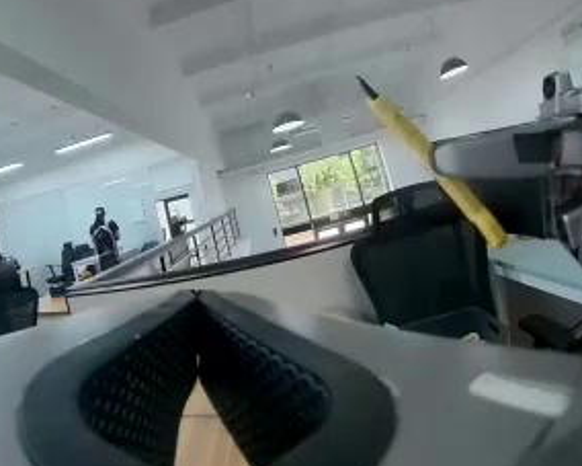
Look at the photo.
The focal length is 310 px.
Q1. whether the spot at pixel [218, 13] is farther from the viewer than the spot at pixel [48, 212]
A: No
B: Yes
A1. A

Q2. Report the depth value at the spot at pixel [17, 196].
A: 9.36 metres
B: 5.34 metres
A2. B

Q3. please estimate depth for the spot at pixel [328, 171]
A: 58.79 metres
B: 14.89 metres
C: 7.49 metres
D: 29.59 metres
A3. C

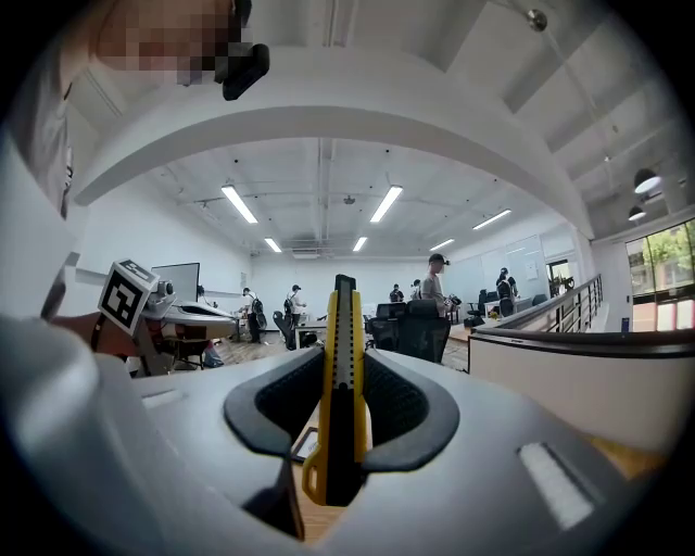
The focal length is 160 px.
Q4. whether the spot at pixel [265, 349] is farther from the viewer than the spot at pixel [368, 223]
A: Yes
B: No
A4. B

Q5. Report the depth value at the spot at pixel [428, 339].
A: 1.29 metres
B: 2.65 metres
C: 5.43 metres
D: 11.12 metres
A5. A

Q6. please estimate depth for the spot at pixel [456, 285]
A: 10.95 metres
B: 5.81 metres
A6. B

